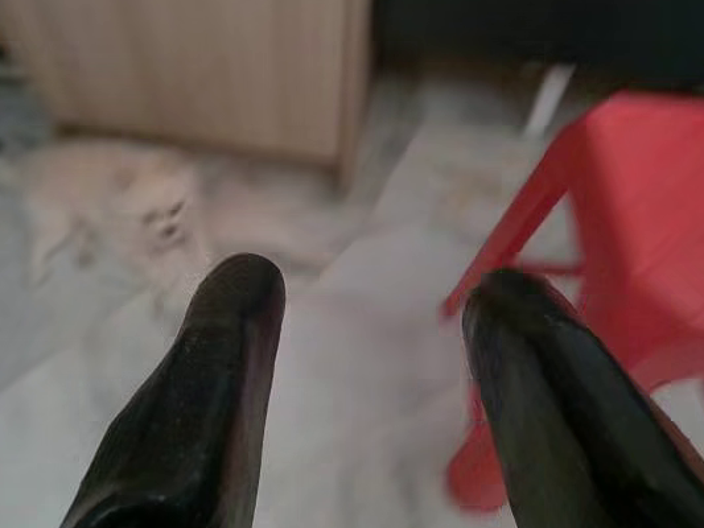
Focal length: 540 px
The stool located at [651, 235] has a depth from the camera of 0.422 m.
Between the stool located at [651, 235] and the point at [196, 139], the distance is 0.768 m.
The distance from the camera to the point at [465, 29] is 0.908 m.
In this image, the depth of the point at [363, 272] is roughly 0.917 m.
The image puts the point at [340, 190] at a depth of 1.016 m.
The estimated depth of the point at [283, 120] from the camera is 0.902 m.
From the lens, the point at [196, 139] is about 0.963 m away.
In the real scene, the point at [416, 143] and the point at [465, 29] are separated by 0.264 m, point to point.
